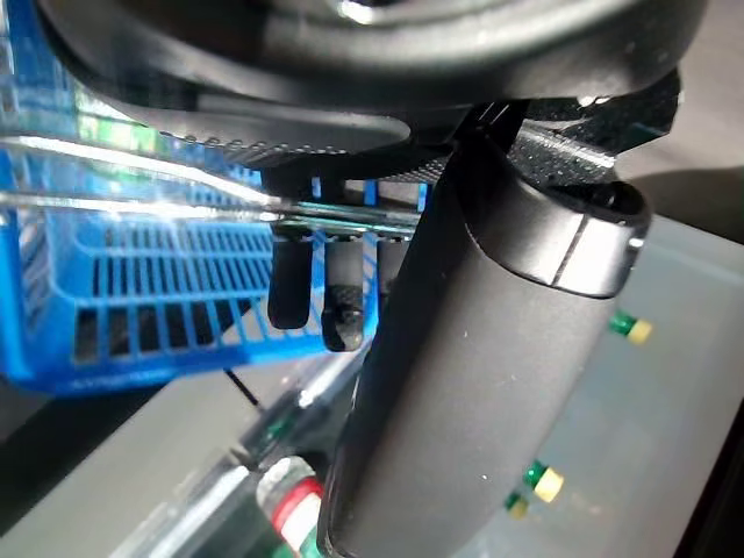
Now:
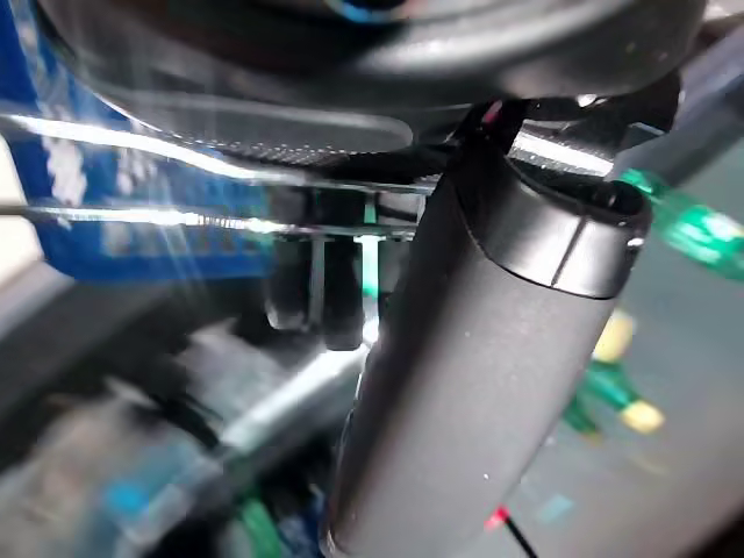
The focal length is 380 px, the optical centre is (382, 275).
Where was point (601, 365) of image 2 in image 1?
hidden
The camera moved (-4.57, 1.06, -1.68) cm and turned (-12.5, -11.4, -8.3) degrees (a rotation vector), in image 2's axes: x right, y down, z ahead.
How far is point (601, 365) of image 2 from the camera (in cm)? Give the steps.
Match in image 1: hidden, so can't triangulate
Estimated depth ≈ 44.8 cm
